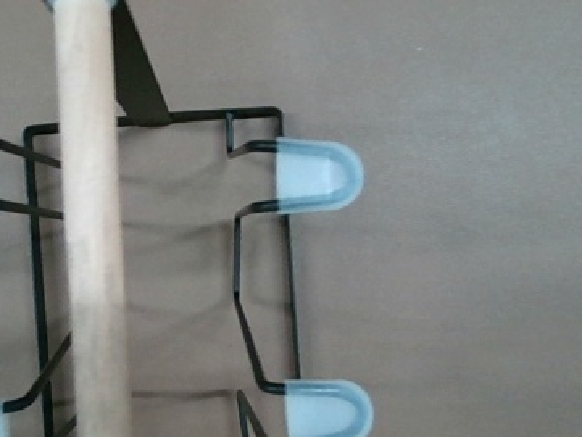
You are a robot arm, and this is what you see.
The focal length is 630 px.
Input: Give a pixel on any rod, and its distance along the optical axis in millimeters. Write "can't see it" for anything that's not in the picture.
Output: x=97, y=249, 138 millimetres
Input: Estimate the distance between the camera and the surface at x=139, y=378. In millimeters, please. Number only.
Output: 307
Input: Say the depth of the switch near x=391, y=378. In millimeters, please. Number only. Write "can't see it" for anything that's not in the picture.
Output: can't see it
